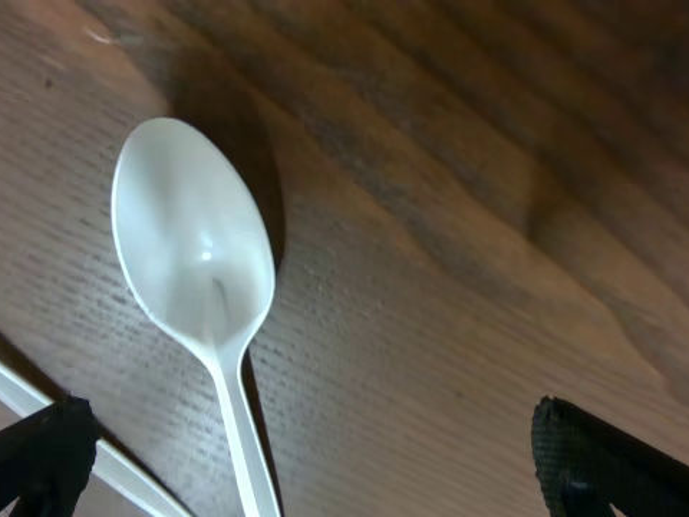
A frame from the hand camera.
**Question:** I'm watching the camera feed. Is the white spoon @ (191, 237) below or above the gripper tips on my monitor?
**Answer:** above

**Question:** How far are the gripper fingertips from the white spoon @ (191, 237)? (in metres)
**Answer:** ~0.053m

